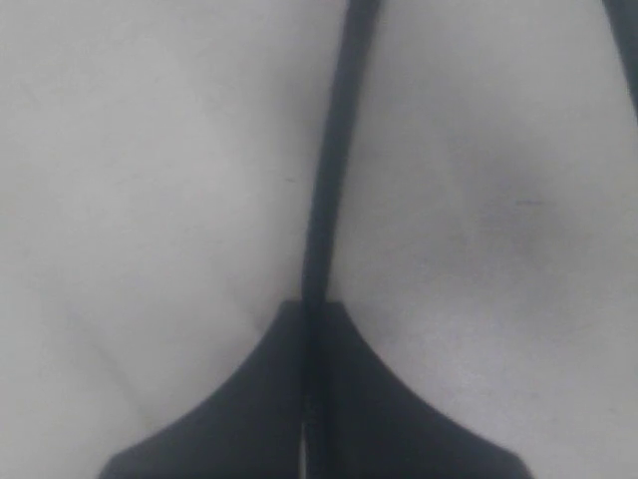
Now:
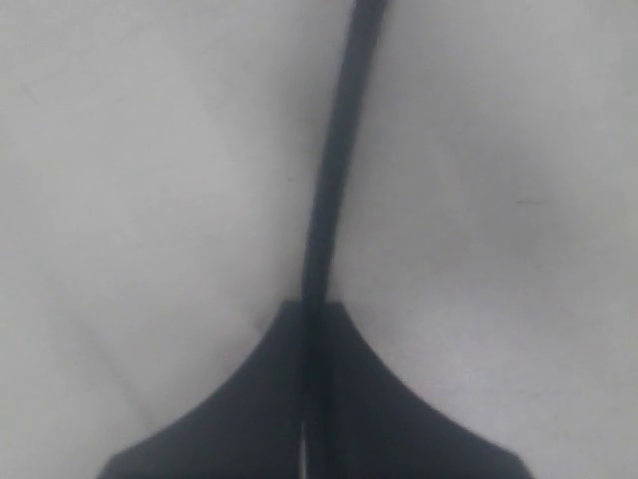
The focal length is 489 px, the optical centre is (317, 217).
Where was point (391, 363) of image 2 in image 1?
[391, 364]
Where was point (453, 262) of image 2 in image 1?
[452, 263]
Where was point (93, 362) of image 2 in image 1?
[93, 363]
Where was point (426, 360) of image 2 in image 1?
[425, 361]
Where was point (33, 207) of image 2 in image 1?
[33, 208]
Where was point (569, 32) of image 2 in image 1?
[567, 31]
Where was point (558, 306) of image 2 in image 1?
[558, 306]
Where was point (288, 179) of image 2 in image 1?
[286, 179]
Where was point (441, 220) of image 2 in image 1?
[439, 220]
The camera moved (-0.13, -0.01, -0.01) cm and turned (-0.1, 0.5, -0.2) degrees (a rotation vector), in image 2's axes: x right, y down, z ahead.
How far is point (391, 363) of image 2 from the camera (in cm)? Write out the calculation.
In image 1: (391, 364)
Lens distortion: small
Without the rotation = (391, 364) rotated by (0.1, -0.5, 0.2) degrees = (386, 363)
Parallax in x = 386 - 391 = -5 px, too small to triangulate
Estimated depth ~ 12.9 cm
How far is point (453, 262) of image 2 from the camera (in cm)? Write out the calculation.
In image 1: (452, 263)
Lens distortion: small
Without the rotation = (452, 263) rotated by (0.1, -0.5, 0.2) degrees = (447, 262)
Parallax in x = 447 - 453 = -6 px, too small to triangulate
Estimated depth ~ 11.9 cm
